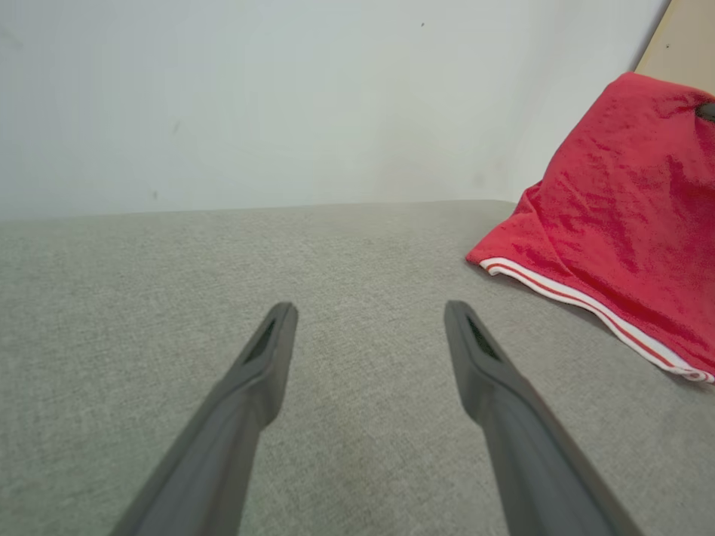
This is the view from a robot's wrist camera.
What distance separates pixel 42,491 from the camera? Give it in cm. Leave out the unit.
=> 9.7
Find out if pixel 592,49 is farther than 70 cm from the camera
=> yes
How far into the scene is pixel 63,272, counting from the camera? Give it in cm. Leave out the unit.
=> 18.4
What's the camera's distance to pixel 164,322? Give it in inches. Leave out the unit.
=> 6.6
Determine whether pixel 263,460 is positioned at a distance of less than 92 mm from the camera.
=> no
